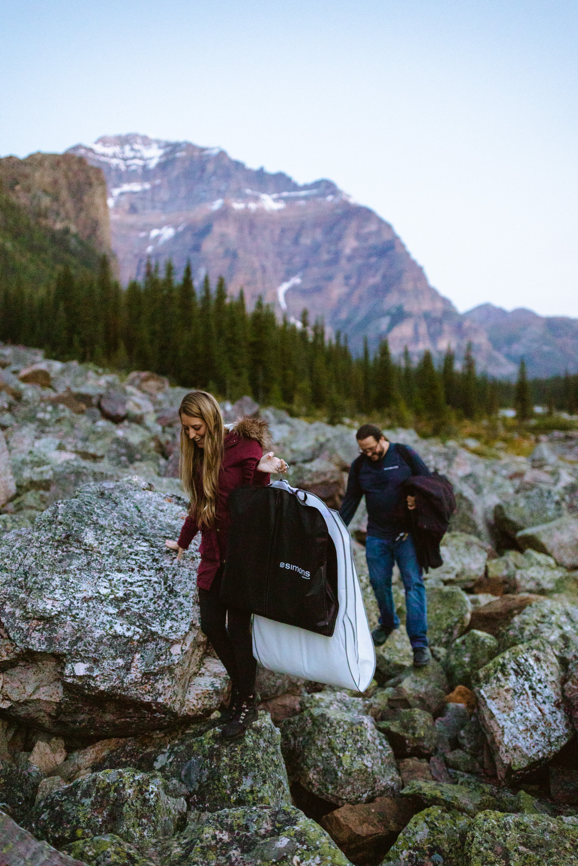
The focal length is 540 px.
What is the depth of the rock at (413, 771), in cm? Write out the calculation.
Edges: (399, 773), (429, 767)
True span ≈ 22.9 cm
Apparent span = √((429 - 399)² + (773 - 767)²) = 31 px
Depth = focal length · true span / apparent span = 540 · 22.9 / 31 = 398.9 cm
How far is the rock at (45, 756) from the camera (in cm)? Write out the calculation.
Edges: (61, 738), (36, 766)
True span ≈ 25.7 cm
Apparent span = √((61 - 36)² + (766 - 738)²) = 38 px
Depth = focal length · true span / apparent span = 540 · 25.7 / 38 = 365.2 cm
